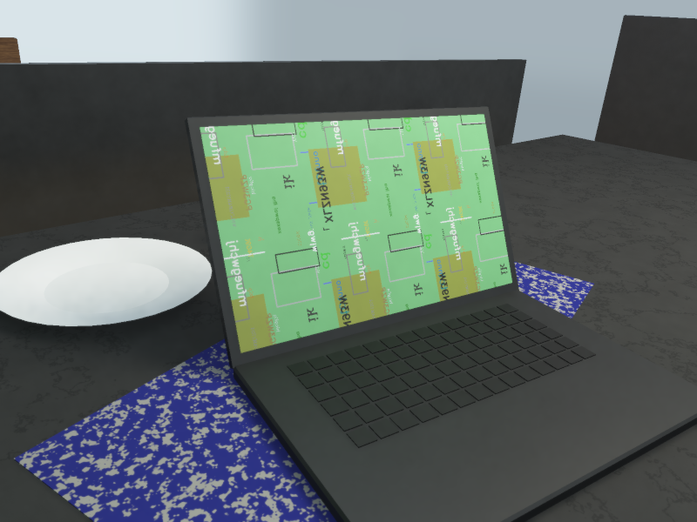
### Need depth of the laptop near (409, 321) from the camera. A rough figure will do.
around 57 centimetres

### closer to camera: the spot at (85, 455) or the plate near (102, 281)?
the spot at (85, 455)

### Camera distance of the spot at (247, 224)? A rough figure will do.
around 49 centimetres

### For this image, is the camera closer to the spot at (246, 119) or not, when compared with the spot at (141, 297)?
yep

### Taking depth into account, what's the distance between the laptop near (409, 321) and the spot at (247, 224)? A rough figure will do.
around 19 centimetres

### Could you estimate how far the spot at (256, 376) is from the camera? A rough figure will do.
around 47 centimetres

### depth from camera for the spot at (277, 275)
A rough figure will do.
around 50 centimetres

